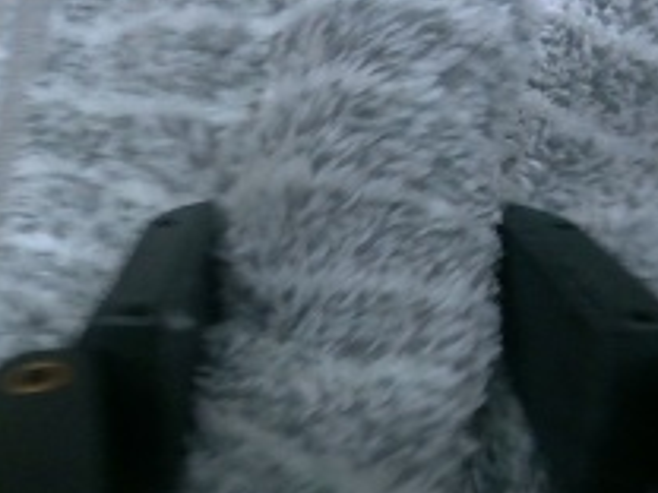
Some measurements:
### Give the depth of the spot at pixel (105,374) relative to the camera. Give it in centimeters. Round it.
7 cm

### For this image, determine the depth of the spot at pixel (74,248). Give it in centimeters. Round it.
10 cm

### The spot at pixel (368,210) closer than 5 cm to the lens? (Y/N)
N

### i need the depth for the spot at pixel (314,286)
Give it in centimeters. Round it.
9 cm

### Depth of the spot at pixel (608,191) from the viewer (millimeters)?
100 mm

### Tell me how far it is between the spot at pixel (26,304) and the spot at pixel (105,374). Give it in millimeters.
30 mm

